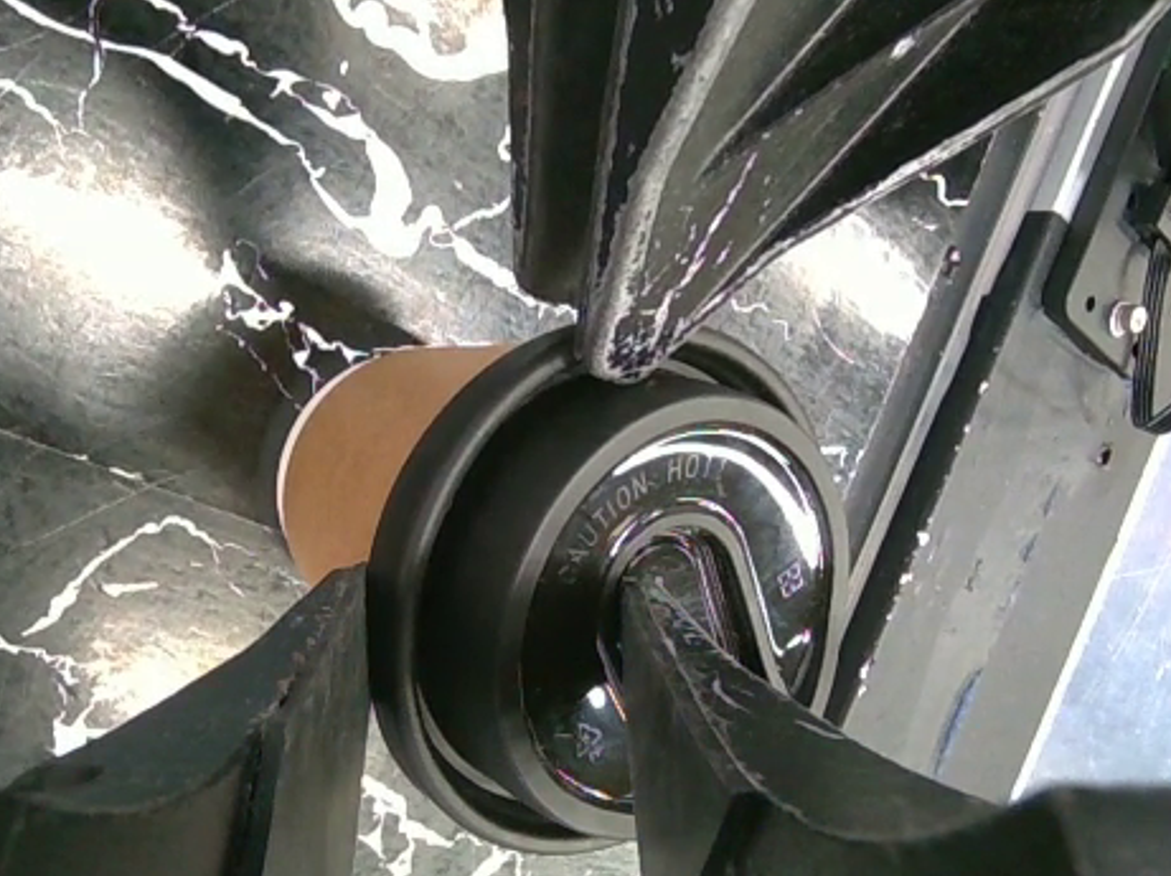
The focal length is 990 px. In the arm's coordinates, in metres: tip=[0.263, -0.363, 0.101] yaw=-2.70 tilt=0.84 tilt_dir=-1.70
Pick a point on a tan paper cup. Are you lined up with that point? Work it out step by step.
Tan paper cup: pixel (351, 440)
Going straight down, the gripper lands at: (504, 602)
Offset right in the picture ≈ -0.005 m
Offset up in the picture ≈ 0.019 m
Picture right, in the arm's axes = (cos(yaw), sin(yaw)) = (cos(-2.70), sin(-2.70)) = (-0.904, -0.427)
Picture up, in the arm's axes = (-sin(yaw), cos(yaw)) = (0.427, -0.904)
Move = offset right × picture right + offset up × picture up = -0.005 × (-0.904, -0.427) + 0.019 × (0.427, -0.904) = (0.013, -0.015) m
Goal = tip + move = (0.263, -0.363) + (0.013, -0.015) = (0.276, -0.378) m
Distance to move = √(0.013² + (-0.015)²) = 0.01985 m
Lined up (within 0.02 m)? 0.01985 < 0.02, so yes
